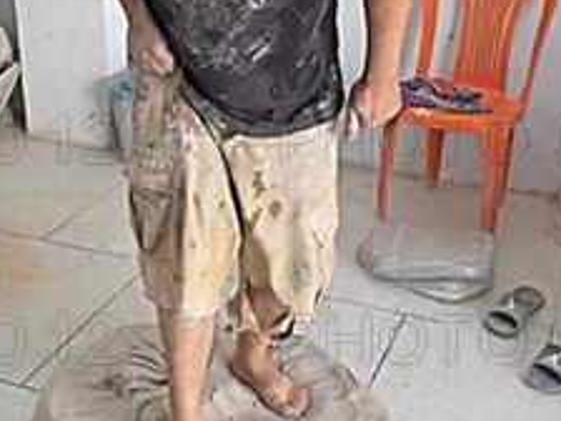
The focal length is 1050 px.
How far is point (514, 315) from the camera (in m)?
2.535
